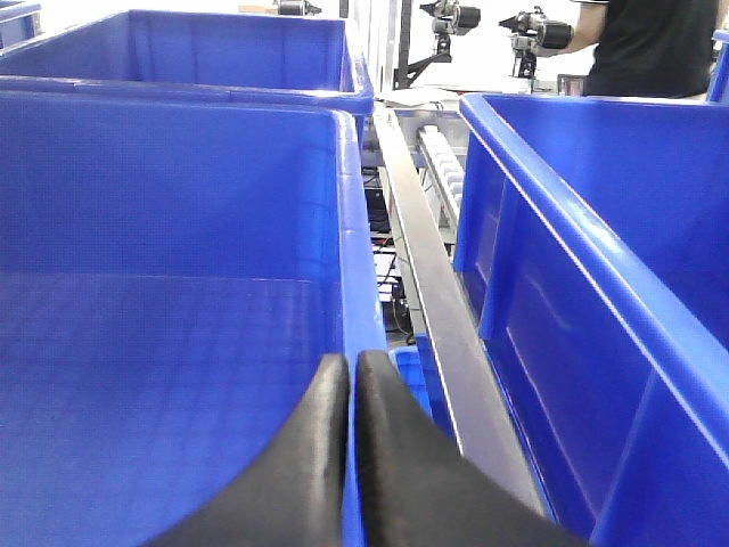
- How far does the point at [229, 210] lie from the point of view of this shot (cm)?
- 47.3 cm
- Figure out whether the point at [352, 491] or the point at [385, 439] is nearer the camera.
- the point at [385, 439]
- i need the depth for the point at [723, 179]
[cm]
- 52.1 cm
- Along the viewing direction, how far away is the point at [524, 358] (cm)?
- 37.4 cm
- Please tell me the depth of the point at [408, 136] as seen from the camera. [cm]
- 100.2 cm
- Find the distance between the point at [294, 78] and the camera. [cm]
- 87.8 cm
